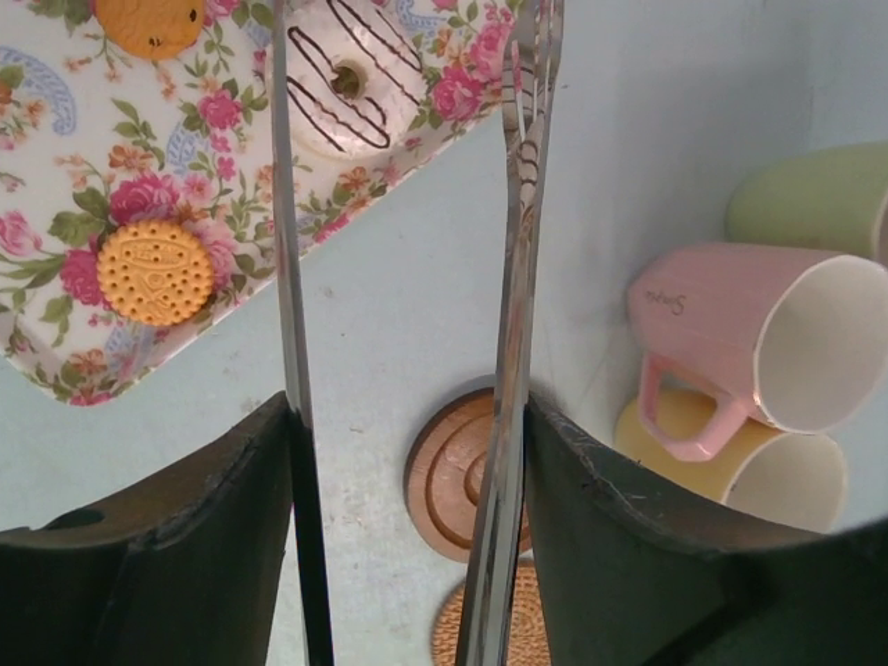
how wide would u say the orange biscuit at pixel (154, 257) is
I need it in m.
Approx. 0.048 metres

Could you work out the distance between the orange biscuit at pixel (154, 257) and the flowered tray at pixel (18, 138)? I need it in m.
Approx. 0.071 metres

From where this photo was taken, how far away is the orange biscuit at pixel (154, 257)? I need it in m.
Approx. 0.264 metres

